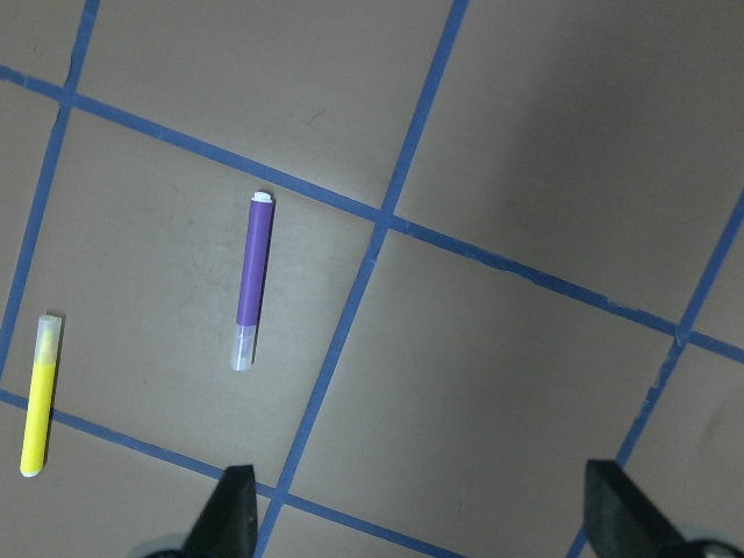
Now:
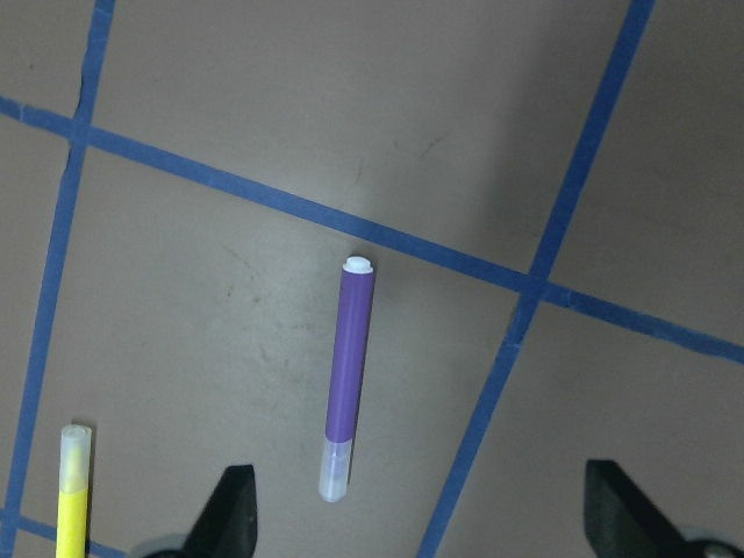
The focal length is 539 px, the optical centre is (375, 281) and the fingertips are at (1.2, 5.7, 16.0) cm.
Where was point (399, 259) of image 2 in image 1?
[291, 196]
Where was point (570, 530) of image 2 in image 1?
[411, 398]
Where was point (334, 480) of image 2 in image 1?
[241, 355]
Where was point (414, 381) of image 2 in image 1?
[302, 286]
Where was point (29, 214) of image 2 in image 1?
[26, 154]
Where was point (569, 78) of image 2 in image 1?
[405, 75]
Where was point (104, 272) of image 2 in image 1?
[78, 199]
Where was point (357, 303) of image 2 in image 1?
[260, 223]
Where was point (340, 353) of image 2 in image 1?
[247, 260]
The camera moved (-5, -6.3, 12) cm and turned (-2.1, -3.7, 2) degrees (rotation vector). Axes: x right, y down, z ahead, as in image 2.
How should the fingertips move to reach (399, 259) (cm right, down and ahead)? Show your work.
Same point in image 1: (291, 196)
Lens distortion: small
Corrected for the turn = (291, 196) rotated by (2.1, 3.7, -2) degrees = (323, 179)
Parallax in y = 179 - 259 = -80 px
Pixels from centre = 179 - 281 = -102 px
Depth = (focal length * move down - pixels from centre * move ahead) / parallax = (539 * (-6.3) - (-102) * 12) / (-80) = (-3395.7 - (-1224)) / (-80) = -2171.7 / (-80) = 27.1 cm
Right of the camera = (x - centre x) * depth / focal length = (399 - 375) * 27.1 / 539 = 1.2 cm
Down from the camera = (y - centre y) * depth / focal length = (259 - 281) * 27.1 / 539 = -1.1 cm
Offset = (right, down, depth) - fingertips = (1.2, -1.1, 27.1) - (1.2, 5.7, 16.0) = (0.0, -6.8, 11.1) cm
Between the fingers? no
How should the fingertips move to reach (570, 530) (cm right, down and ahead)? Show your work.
Same point in image 1: (411, 398)
Lens distortion: small
Corrected for the turn = (411, 398) rotated by (2.1, 3.7, -2) degrees = (449, 376)
Parallax in y = 376 - 530 = -154 px
Pixels from centre = 376 - 281 = 95 px
Depth = (focal length * move down - pixels from centre * move ahead) / parallax = (539 * (-6.3) - 95 * 12) / (-154) = (-3395.7 - 1140) / (-154) = -4535.7 / (-154) = 29.5 cm
Right of the camera = (x - centre x) * depth / focal length = (570 - 375) * 29.5 / 539 = 10.7 cm
Down from the camera = (y - centre y) * depth / focal length = (530 - 281) * 29.5 / 539 = 13.6 cm
Offset = (right, down, depth) - fingertips = (10.7, 13.6, 29.5) - (1.2, 5.7, 16.0) = (9.5, 7.9, 13.5) cm
Between the fingers? no
